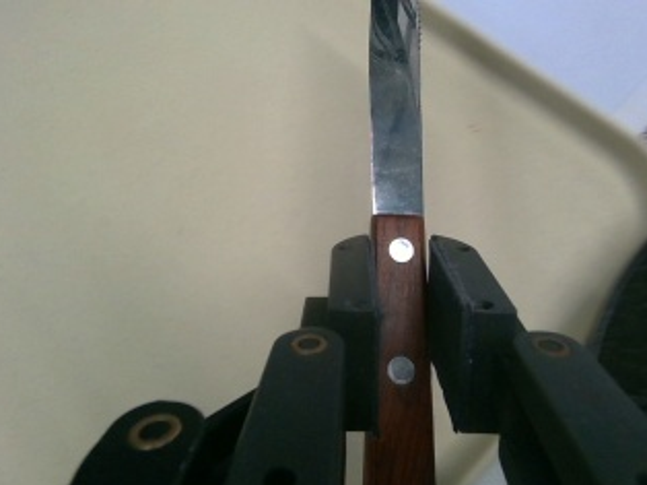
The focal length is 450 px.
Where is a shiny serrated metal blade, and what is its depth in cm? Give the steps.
Location: (396, 116)
Edges: (372, 107), (419, 106)
Size in the image = √((419 − 372)² + (107 − 106)²) = 47 px
Physical size ≈ 1.2 cm
Depth = focal length × physical size / size in the image = 450 × 1.2 / 47 = 11.5 cm
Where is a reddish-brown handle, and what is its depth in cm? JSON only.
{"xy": [398, 448], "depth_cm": 8.4}
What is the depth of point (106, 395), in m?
0.165
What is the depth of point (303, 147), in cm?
19.1
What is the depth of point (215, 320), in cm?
17.1
